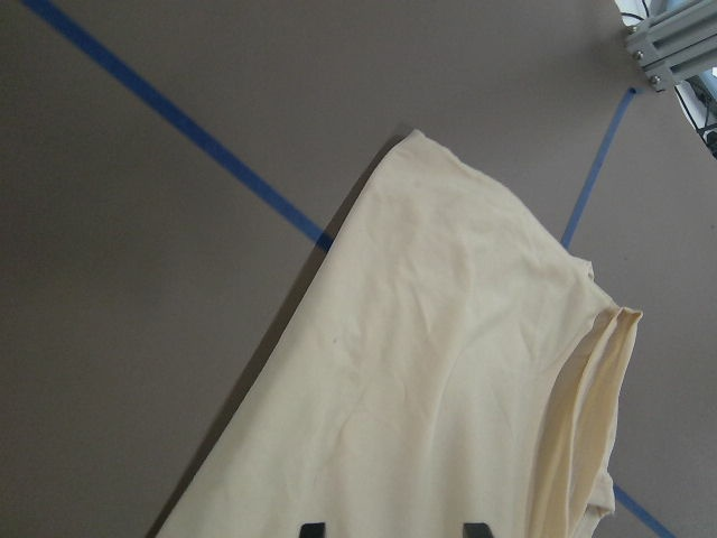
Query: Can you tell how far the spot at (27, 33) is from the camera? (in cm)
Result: 24.7 cm
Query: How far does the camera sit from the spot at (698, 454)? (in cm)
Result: 49.8 cm
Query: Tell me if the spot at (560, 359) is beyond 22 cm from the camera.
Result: Yep
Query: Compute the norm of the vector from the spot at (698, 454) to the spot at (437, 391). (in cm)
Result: 33.2 cm
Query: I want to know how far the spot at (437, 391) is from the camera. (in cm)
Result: 34.1 cm
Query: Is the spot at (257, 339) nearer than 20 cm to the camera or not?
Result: Nope
